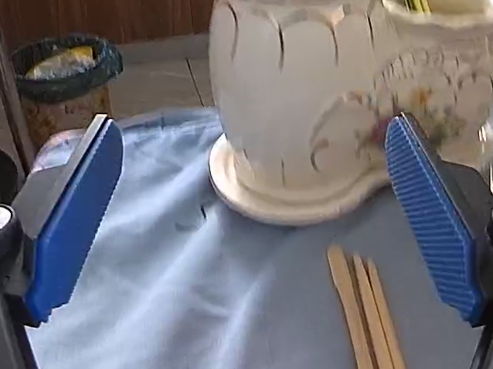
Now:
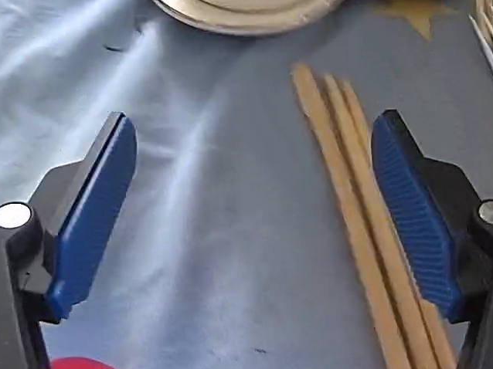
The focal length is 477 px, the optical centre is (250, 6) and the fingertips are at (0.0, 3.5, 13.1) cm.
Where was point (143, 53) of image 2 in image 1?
[207, 233]
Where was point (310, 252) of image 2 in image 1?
out of view
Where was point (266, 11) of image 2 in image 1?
[308, 204]
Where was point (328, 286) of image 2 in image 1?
out of view
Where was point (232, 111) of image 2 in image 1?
[277, 283]
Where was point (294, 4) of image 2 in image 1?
[331, 197]
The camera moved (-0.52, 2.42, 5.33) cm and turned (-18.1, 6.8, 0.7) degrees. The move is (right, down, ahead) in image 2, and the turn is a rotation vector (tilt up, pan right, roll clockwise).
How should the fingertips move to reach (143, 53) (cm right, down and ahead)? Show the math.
Match in image 1: (207, 233)
Lens distortion: too large to triangulate
Depth ~ 20.3 cm
Right of the camera = (x - centre x) * depth / focal length = (143 - 250) * 20.3 / 477 = -4.6 cm
Down from the camera = (y - centre y) * depth / focal length = (53 - 6) * 20.3 / 477 = 2.0 cm
From the fingertips = (right, down, depth) - fingertips = (-4.6, 2.0, 20.3) - (0.0, 3.5, 13.1) = (-4.6, -1.5, 7.2) cm
Between the fingers? no
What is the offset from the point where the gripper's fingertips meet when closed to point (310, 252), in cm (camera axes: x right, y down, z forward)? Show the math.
Match in image 1: out of view, so can't triangulate
Depth ~ 13.7 cm
Right of the camera ~ 1.9 cm
Down from the camera ~ 7.9 cm
From the fingertips = (right, down, depth) - fingertips = (1.9, 7.9, 13.7) - (0.0, 3.5, 13.1) = (1.9, 4.4, 0.6) cm
Between the fingers? no
